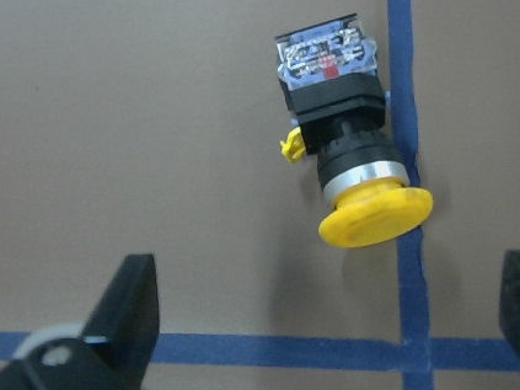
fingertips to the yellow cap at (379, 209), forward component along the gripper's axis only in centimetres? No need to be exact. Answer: 2
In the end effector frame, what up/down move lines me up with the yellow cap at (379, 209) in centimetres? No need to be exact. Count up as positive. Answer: +1
